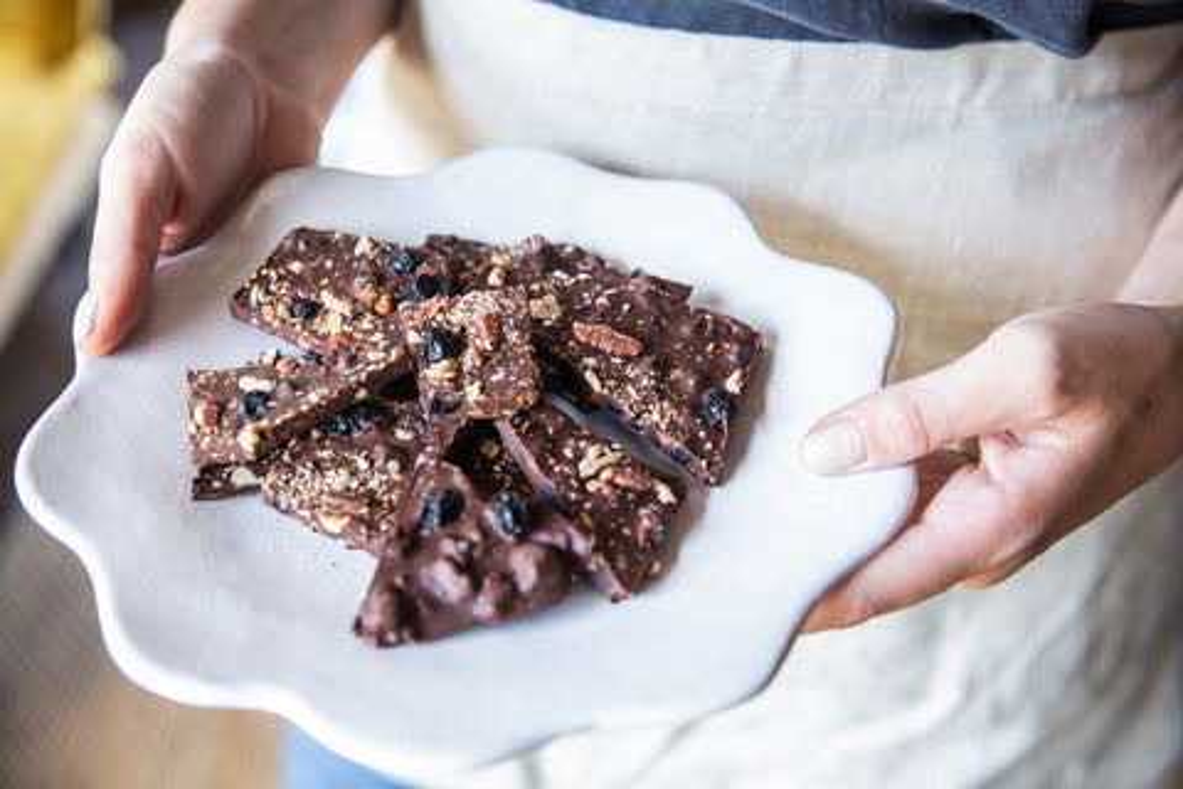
In this image, is the chocolate bark piece near <642, 351> narrower than 7.7 centimeters? Return a boolean.

true

From the camera, how far is the chocolate bark piece near <642, 351>? Answer in cm.

41.5 centimeters

